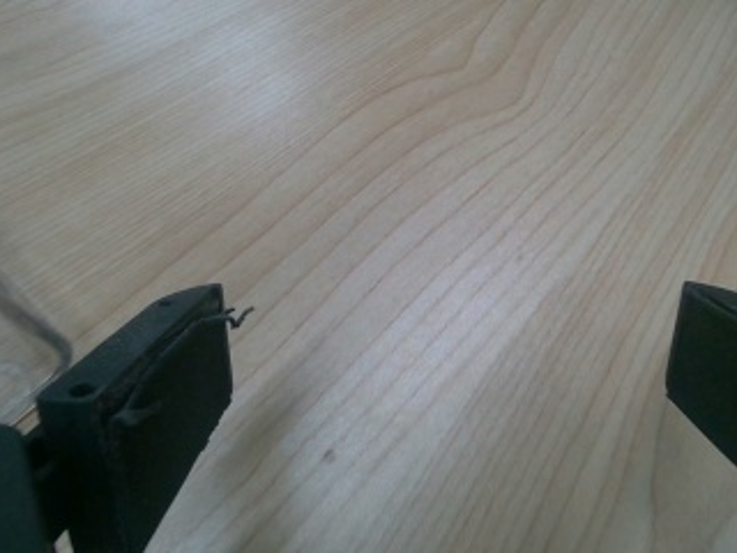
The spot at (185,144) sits 16.0 centimetres from the camera.
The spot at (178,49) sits 18.5 centimetres from the camera.
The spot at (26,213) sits 14.8 centimetres from the camera.
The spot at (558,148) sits 15.5 centimetres from the camera.
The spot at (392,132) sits 16.0 centimetres from the camera.
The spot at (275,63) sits 18.0 centimetres from the camera.
